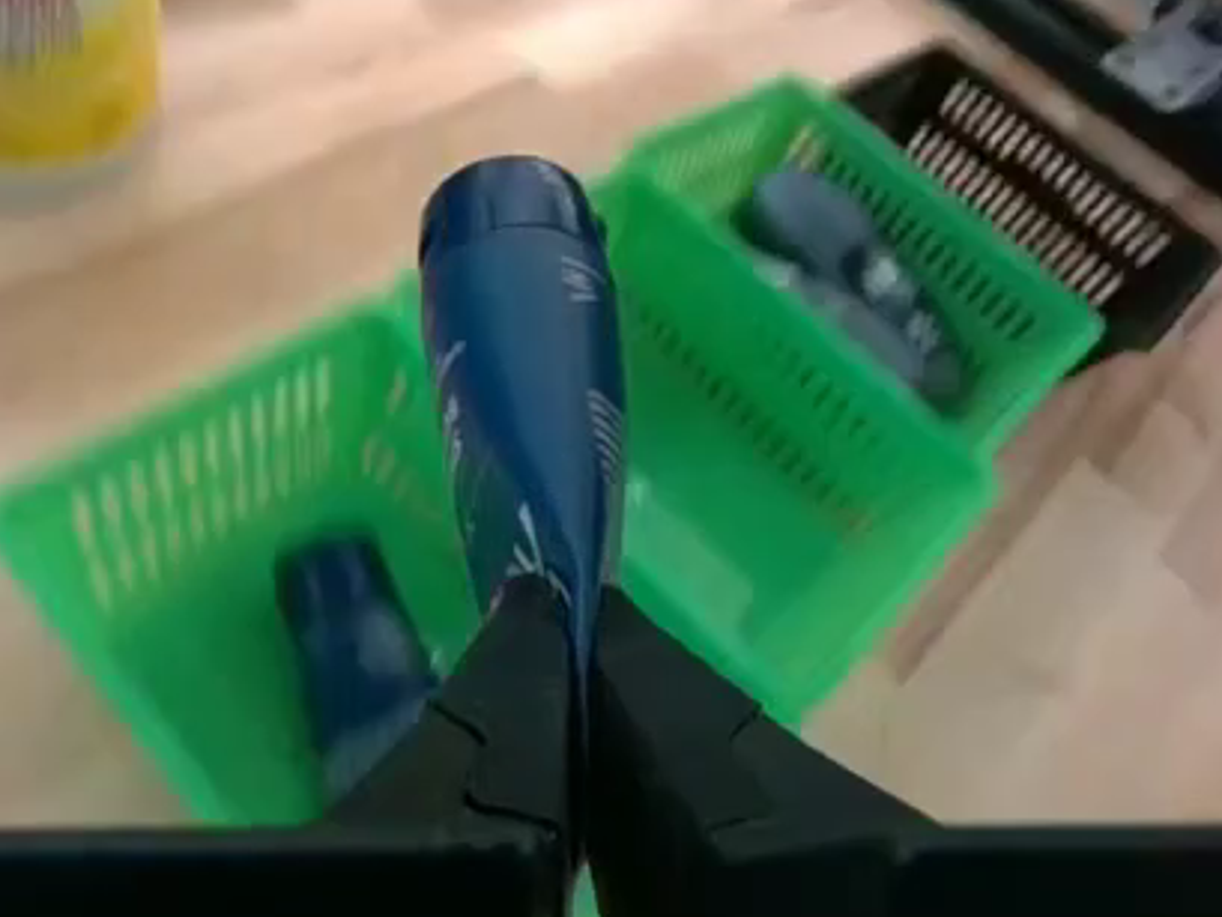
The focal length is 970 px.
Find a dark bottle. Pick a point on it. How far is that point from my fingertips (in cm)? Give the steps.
Where the fingertips would meet: pixel (564, 628), depth ≈ 11.0 cm
Dark bottle: pixel (357, 643), depth ≈ 23.0 cm
Ahead = object depth − fingertip depth = 23.0 − 11.0 = 12.0 cm
Right of the fingertips ≈ -3.8 cm
Down from the fingertips ≈ 2.5 cm
Straight-line distance = √(ahead² + right² + down²) = √(12.0² + (-3.8)² + 2.5²) = 12.8 cm
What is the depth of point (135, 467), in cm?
22.1
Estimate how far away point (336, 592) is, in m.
0.24
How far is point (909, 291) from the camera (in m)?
0.35
